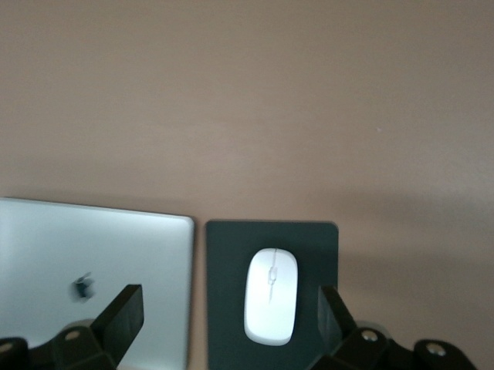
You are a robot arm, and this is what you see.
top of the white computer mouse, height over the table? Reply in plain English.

Its top is 20 mm up.

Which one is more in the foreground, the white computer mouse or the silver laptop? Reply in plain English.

The closer one is the white computer mouse.

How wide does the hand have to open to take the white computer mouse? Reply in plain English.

Looks like 58 mm.

